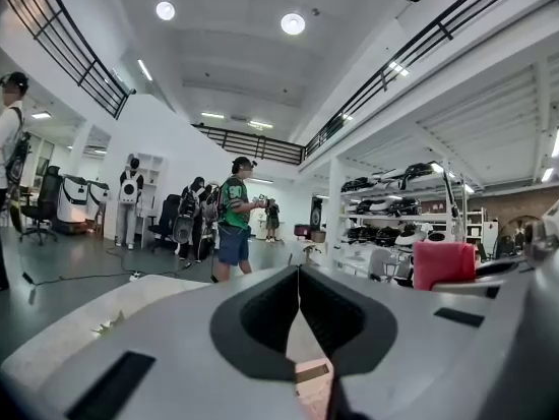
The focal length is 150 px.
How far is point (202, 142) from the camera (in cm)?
317.9
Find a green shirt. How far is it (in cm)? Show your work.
Position in the image: (234, 190)
Edges: (233, 225), (237, 177)
Span in pixels = √((237 − 233)² + (225 − 177)²) = 48 px
Real span ≈ 52.9 cm
Distance from the camera = focal length × real span ÷ span in pixels = 150 × 52.9 ÷ 48 = 165.3 cm
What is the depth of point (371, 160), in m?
3.669
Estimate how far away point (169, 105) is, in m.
4.845
